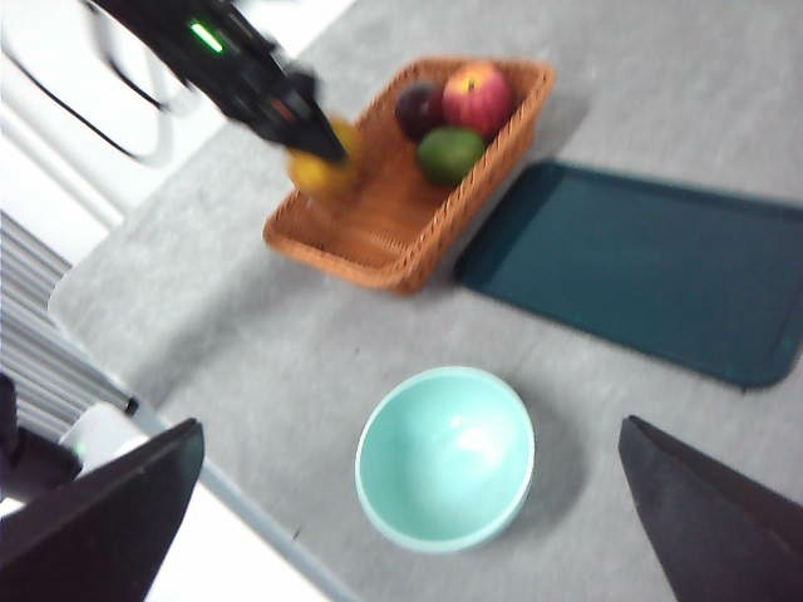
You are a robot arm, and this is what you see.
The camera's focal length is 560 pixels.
[request] the bowl located at [444, 460] how wide
[inches] Leave out the unit.
[reply] 4.6
[request] Estimate depth: the red apple located at [478, 94]. [inches] Leave out the unit.
[reply] 21.1
[request] Please work out how wide the red apple located at [478, 94] is. [inches] Leave out the unit.
[reply] 2.7
[request] what is distance between the bowl located at [444, 460] and the basket located at [383, 237]
[inches] Leave out the unit.
[reply] 9.6
[request] In this picture, how far from the camera is the basket located at [383, 237], in inches? Leave out the unit.
[reply] 22.4
[request] What distance is the bowl located at [444, 460] from the camera at, in inches? Leave out the unit.
[reply] 16.2
